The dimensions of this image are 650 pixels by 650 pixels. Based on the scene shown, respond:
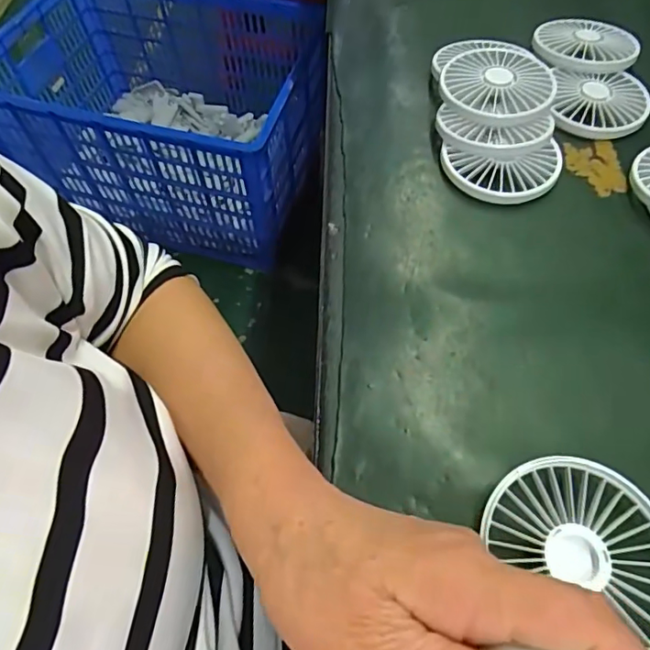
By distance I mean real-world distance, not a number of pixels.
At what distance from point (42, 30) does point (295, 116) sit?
22.33 inches

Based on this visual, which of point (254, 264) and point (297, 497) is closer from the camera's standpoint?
point (297, 497)

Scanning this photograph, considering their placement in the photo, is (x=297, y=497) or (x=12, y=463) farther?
(x=297, y=497)

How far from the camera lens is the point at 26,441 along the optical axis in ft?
0.588

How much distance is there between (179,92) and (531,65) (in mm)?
1120

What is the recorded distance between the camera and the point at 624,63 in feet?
1.391

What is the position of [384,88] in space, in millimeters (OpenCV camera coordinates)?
(54, -214, 449)

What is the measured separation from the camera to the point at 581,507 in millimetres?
279

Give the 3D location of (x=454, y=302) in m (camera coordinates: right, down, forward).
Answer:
(0.083, -0.016, 0.338)

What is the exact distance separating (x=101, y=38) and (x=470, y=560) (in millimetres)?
1409

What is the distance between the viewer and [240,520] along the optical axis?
20.9cm

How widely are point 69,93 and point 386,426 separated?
49.49 inches

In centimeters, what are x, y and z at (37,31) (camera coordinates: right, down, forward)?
(-60.3, -61.5, 103.5)

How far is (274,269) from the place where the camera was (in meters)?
1.218

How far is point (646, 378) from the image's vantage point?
1.037 feet

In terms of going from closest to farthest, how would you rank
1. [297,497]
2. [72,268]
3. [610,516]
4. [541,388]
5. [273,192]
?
1. [297,497]
2. [72,268]
3. [610,516]
4. [541,388]
5. [273,192]

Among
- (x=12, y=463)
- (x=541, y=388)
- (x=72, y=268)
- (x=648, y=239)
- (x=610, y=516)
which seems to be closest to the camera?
(x=12, y=463)

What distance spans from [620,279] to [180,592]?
0.312m

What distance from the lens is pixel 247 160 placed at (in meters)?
0.887

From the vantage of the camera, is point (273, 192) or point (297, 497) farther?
point (273, 192)

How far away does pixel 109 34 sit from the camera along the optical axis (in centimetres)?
118.7

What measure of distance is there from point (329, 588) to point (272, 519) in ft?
0.110

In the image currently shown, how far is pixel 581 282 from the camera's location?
1.127 ft
